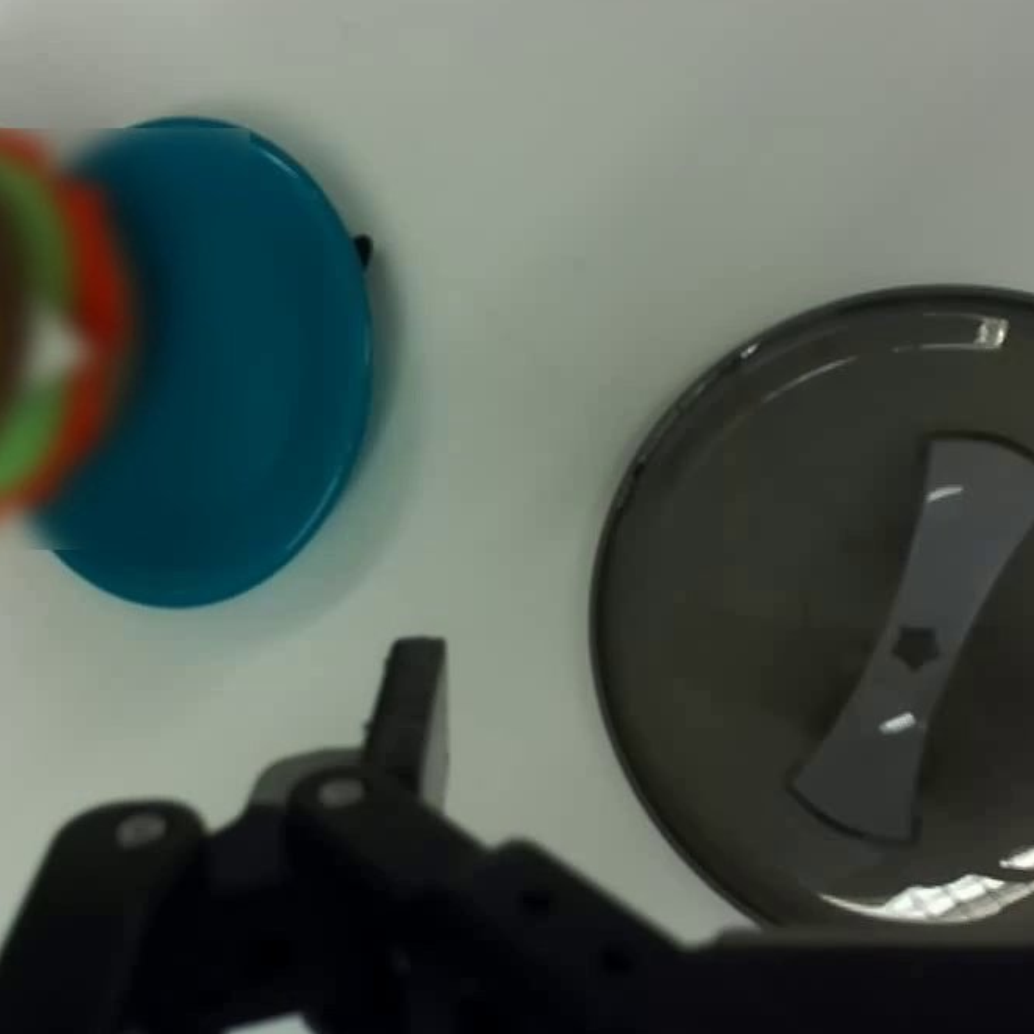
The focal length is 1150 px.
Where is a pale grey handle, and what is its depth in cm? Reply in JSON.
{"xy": [992, 491], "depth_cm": 18.4}
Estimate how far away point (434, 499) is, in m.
0.226
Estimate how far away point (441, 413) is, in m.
0.225
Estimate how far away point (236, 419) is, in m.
0.235
